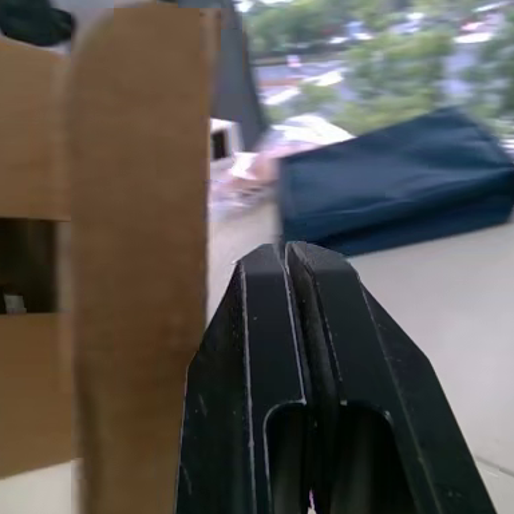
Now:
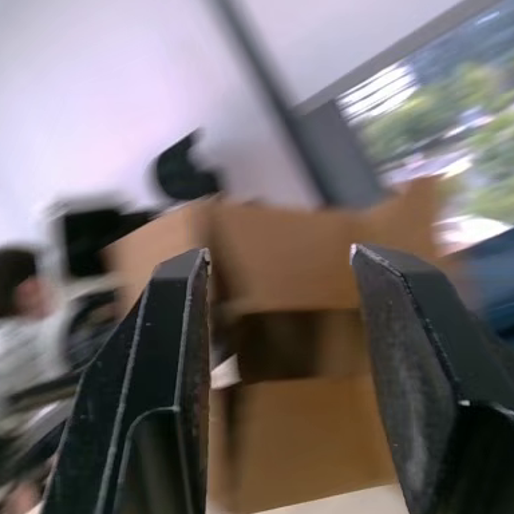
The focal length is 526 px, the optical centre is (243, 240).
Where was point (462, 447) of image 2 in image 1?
on the gripper
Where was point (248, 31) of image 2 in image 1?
out of view
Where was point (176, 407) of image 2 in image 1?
on the gripper
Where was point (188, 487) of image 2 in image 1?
on the gripper
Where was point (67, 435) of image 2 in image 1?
on the gripper
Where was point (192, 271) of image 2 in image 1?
on the gripper
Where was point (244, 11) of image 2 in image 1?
out of view
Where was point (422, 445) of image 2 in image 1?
on the gripper
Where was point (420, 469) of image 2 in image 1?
on the gripper
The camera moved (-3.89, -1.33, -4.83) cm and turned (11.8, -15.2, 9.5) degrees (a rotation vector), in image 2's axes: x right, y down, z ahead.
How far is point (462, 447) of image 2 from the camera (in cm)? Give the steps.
Match in image 1: it moves with the camera, so can't triangulate
Estimated depth: about 6.3 cm
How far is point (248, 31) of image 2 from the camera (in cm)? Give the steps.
Match in image 1: out of view, so can't triangulate
Estimated depth: about 125.4 cm
